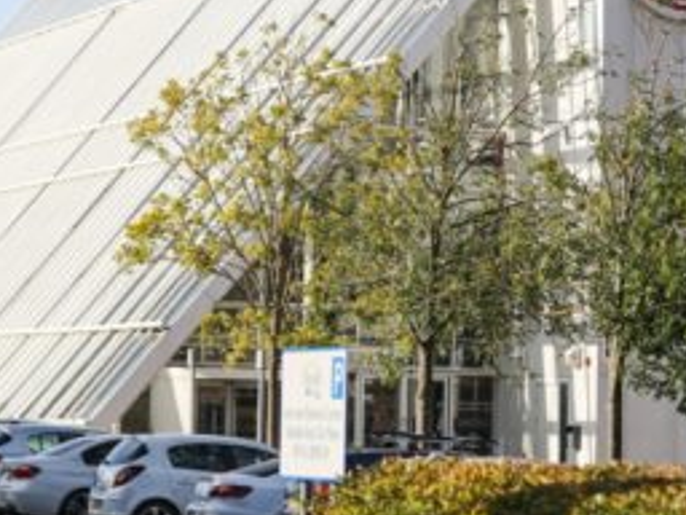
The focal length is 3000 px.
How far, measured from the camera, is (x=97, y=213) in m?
63.1

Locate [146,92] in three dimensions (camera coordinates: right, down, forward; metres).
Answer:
(-4.31, -3.61, 65.71)

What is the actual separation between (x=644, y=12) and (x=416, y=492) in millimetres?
44022

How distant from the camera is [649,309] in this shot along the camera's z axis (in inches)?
1655

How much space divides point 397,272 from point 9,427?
6.41 meters

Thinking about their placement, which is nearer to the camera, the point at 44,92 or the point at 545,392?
the point at 545,392

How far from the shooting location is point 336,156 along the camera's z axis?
47.5 m

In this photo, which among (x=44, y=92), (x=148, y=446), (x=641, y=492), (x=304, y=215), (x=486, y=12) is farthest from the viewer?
(x=44, y=92)

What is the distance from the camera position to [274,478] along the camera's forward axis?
35.1 metres

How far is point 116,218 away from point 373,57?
8.84 meters

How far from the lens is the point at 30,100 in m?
77.0

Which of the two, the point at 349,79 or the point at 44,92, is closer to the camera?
the point at 349,79

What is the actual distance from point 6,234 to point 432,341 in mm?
27104

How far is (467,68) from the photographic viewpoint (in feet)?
146

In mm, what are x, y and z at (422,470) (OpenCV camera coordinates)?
(349, 941, 13297)

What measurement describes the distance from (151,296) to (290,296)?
25.8ft

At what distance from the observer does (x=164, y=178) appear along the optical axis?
54.3 m

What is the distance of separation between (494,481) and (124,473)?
85.6 ft

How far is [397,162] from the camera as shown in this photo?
1753 inches

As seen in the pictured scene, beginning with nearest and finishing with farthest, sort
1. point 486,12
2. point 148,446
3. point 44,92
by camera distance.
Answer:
1. point 148,446
2. point 486,12
3. point 44,92

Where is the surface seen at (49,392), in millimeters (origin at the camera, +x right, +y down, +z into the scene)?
(-5664, 2612, 58051)

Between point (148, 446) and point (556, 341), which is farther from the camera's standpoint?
point (556, 341)

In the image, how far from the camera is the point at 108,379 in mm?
55451
